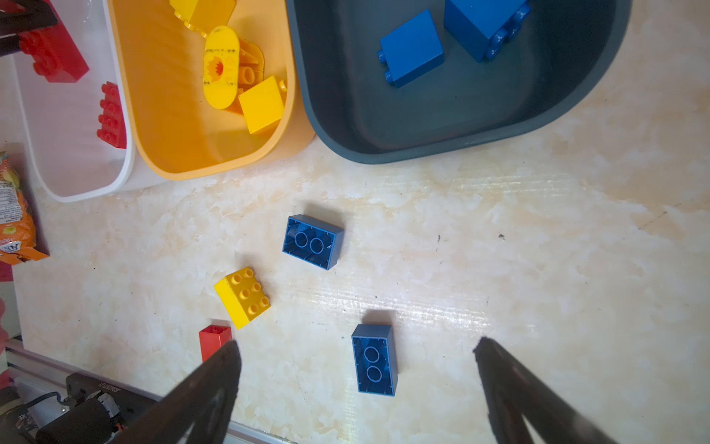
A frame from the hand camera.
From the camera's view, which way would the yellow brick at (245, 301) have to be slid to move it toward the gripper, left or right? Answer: right
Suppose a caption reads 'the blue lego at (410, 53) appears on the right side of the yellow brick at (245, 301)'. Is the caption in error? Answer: no
